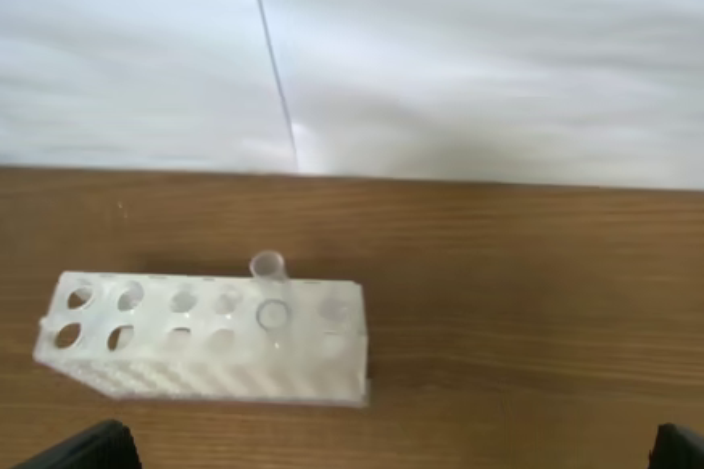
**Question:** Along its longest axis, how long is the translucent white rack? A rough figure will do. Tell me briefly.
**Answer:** Probably 181 millimeters.

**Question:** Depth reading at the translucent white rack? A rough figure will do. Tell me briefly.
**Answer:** It's about 293 millimeters away.

